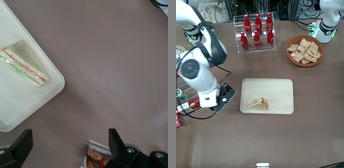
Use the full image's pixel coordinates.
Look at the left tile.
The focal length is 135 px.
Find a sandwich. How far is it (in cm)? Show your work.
Location: (23, 63)
Edges: (6, 46), (49, 77)
Apparent span = √((49 - 6)² + (77 - 46)²) = 53 px
Actual span ≈ 14.5 cm
Distance = focal length × actual span / apparent span = 135 × 14.5 / 53 = 36.9 cm
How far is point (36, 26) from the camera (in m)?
0.420
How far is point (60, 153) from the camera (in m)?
0.433
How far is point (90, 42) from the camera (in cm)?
42.1
